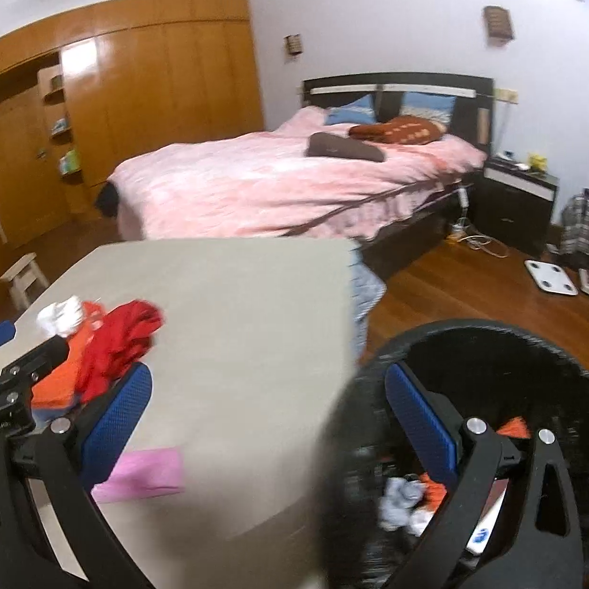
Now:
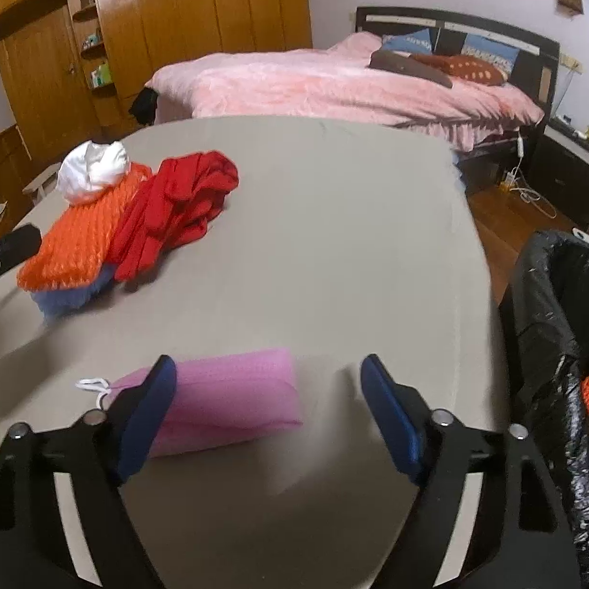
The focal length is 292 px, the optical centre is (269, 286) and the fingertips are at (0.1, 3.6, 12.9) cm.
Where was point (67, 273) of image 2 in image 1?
[53, 401]
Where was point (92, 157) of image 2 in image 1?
[58, 313]
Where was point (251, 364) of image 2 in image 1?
[154, 456]
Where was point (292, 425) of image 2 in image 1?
[175, 489]
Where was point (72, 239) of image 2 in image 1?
[53, 378]
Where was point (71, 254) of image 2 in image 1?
[53, 389]
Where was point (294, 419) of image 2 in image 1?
[176, 486]
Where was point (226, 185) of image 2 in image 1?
[152, 329]
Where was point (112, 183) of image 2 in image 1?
[74, 331]
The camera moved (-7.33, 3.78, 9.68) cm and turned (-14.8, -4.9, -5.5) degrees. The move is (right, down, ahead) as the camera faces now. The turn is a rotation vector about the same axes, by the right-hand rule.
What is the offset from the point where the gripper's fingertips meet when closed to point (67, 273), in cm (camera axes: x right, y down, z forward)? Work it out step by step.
In image 1: (53, 401)
Lens distortion: too large to triangulate
Depth ≈ 13.5 cm
Right of the camera ≈ -11.3 cm
Down from the camera ≈ -0.7 cm
From the fingertips = (right, down, depth) - fingertips = (-11.3, -0.7, 13.5) - (0.1, 3.6, 12.9) = (-11.4, -4.3, 0.6) cm
Is that point where the fingertips would close? no
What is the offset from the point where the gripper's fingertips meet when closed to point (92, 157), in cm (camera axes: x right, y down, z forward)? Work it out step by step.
In image 1: (58, 313)
Lens distortion: too large to triangulate
Depth ≈ 17.4 cm
Right of the camera ≈ -13.3 cm
Down from the camera ≈ -9.7 cm
From the fingertips = (right, down, depth) - fingertips = (-13.3, -9.7, 17.4) - (0.1, 3.6, 12.9) = (-13.4, -13.3, 4.5) cm
Is that point where the fingertips would close? no
